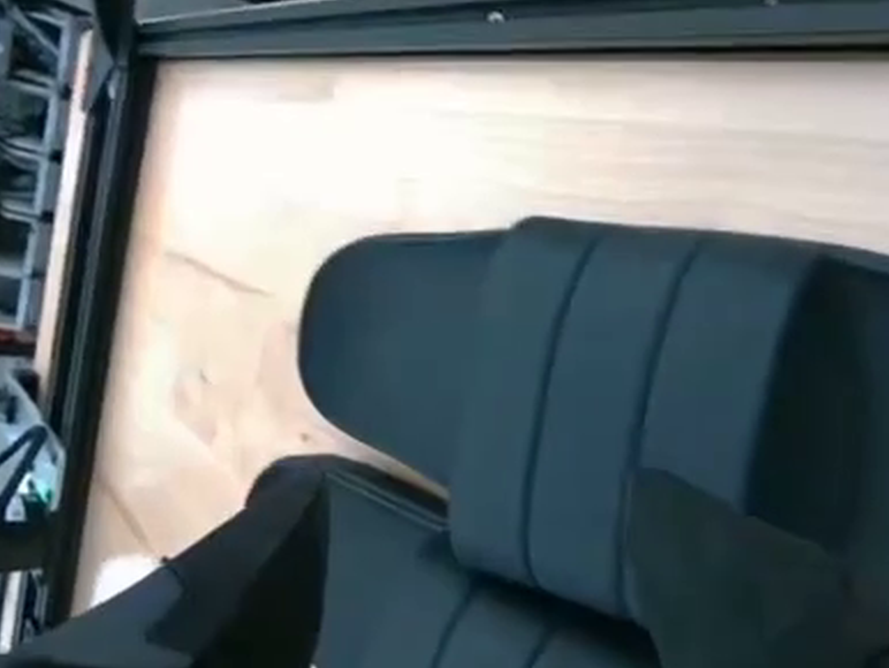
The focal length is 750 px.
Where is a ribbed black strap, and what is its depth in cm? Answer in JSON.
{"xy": [634, 319], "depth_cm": 15.9}
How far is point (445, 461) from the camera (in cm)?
23.9
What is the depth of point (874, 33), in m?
0.170
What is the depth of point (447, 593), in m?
0.195
